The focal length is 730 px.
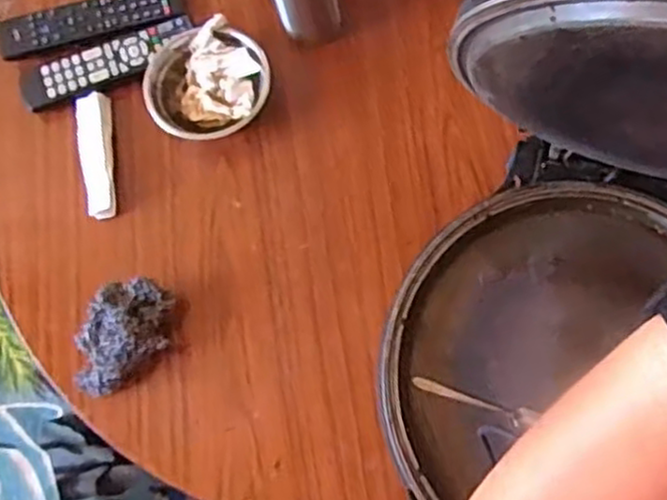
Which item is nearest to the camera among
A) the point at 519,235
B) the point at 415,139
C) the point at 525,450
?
the point at 525,450

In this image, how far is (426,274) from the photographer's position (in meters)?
0.65

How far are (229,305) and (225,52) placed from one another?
25.6cm

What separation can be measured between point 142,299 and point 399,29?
0.38 metres

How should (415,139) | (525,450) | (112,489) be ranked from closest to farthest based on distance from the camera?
(525,450)
(415,139)
(112,489)

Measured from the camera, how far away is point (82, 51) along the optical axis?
773 mm

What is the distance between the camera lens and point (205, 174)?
0.75 m

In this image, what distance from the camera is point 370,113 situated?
74.9 centimetres

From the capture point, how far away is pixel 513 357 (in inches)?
24.74

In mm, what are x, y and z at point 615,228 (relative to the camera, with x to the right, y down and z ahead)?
(262, -20, 648)

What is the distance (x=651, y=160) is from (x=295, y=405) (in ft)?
1.26

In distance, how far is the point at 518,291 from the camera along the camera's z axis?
644mm

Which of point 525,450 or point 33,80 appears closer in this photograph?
point 525,450

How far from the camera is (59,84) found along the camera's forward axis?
767 millimetres

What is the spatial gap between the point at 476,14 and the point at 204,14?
0.45 m

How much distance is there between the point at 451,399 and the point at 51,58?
0.53 m

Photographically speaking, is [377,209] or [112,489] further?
[112,489]

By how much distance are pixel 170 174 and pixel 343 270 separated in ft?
0.66

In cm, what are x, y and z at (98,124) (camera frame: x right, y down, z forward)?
(-23.5, -13.1, 76.2)

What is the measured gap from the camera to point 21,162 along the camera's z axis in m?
0.77

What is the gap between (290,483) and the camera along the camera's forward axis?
67.3cm

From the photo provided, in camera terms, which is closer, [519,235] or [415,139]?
[519,235]

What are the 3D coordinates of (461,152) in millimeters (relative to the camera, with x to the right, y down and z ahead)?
(134, -102, 733)
